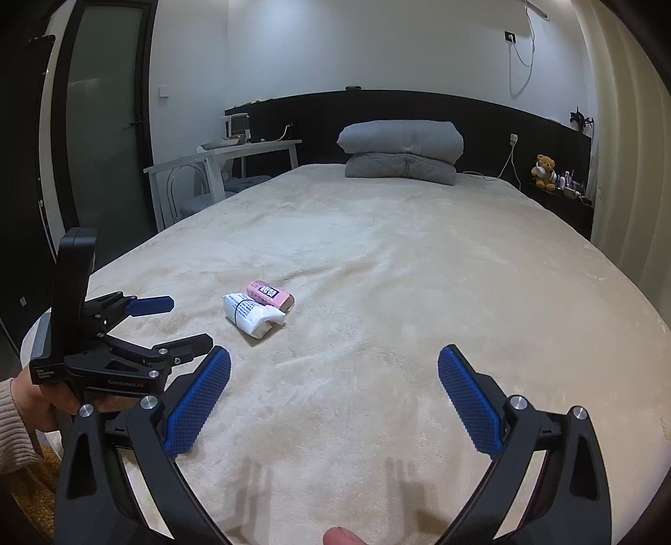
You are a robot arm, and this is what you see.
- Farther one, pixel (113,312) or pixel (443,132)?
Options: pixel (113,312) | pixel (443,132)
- pixel (443,132)
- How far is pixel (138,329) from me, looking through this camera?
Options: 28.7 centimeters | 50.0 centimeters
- 28.7 centimeters
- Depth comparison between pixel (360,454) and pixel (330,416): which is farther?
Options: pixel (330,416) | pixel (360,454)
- pixel (330,416)
